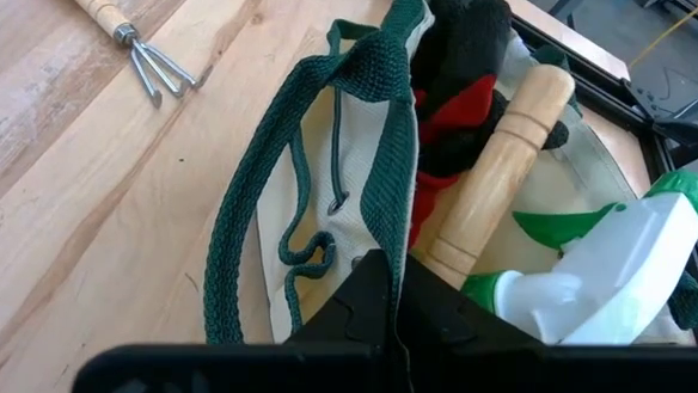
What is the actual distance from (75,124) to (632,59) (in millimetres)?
3682

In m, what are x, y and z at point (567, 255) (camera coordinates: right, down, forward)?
(0.078, 0.021, 0.139)

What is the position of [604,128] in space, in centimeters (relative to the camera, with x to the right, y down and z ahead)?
(32.2, -8.6, 48.8)

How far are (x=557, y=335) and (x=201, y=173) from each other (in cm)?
20.8

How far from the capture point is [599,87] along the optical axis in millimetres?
519

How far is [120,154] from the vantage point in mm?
227

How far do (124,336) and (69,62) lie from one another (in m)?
0.176

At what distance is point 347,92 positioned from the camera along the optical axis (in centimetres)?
13.4

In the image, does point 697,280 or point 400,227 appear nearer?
point 400,227

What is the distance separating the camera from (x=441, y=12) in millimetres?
153

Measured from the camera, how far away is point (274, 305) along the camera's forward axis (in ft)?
0.712

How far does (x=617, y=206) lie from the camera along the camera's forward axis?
0.476 feet

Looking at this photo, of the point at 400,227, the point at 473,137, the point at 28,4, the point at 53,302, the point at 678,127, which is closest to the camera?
the point at 400,227

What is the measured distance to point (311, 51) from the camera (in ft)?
1.101

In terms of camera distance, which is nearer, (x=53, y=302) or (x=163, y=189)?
(x=53, y=302)

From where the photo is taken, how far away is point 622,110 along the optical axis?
1.624 ft

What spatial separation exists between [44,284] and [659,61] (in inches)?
160.89

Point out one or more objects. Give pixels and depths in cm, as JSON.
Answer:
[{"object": "red-black gloves", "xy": [464, 69], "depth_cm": 14.3}]
